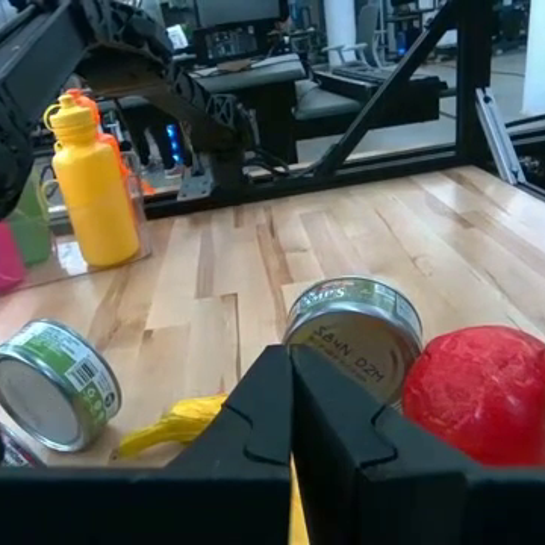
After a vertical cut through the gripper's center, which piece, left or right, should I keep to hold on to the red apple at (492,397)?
Right.
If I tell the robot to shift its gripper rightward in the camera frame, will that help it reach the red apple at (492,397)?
Yes.
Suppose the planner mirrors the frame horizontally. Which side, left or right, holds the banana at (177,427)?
Right.
